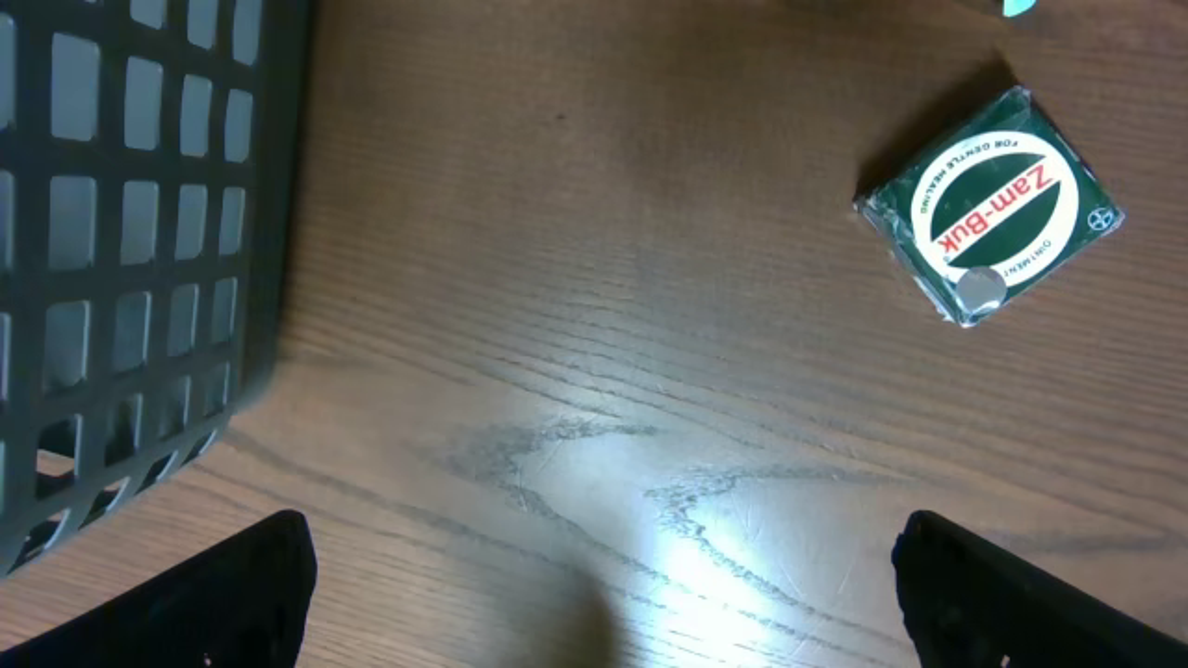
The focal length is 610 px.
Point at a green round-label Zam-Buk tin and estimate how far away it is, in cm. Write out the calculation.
Position in the image: (995, 205)
Endpoints: (941, 141), (1039, 279)
Apparent size = sqrt((1039 - 941)**2 + (279 - 141)**2) = 169 px
Actual size ~ 6.1 cm
Distance from the camera = focal length * actual size / apparent size = 610 * 6.1 / 169 = 22.0 cm
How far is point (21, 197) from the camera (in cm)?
14.9
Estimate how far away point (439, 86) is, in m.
0.27
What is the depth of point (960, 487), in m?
0.26
